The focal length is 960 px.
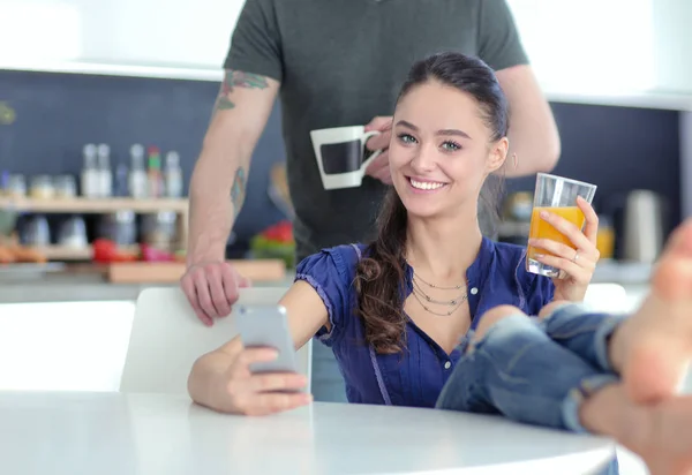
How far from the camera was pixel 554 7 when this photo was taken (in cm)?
380

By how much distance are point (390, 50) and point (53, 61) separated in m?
1.69

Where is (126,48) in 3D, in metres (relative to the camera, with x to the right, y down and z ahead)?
(-0.75, -0.65, 3.30)

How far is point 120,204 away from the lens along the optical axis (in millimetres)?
4457

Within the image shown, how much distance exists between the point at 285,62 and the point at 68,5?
1.63 metres

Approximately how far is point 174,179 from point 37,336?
9.51 ft

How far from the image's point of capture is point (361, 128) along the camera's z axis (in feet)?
6.15

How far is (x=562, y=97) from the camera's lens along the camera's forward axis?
4.04 metres

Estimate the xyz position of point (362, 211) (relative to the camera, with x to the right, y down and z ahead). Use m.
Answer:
(0.03, -0.05, 1.89)

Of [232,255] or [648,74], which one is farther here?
[232,255]

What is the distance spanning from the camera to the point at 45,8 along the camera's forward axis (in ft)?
10.5

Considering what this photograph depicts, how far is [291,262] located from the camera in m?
4.17

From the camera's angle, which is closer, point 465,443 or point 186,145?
point 465,443

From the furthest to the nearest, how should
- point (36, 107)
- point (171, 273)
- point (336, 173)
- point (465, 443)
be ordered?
point (36, 107)
point (171, 273)
point (336, 173)
point (465, 443)

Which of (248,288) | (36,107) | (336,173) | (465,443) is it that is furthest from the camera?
(36,107)

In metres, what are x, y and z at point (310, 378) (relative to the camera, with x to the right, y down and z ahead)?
(-0.06, 0.25, 1.73)

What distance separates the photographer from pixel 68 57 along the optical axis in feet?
10.5

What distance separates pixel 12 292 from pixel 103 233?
6.40 ft

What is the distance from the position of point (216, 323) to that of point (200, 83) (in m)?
3.55

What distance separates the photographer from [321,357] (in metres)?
1.80

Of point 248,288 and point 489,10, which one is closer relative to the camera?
point 248,288

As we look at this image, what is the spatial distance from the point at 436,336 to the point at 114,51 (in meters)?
2.19

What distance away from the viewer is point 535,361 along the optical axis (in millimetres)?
861
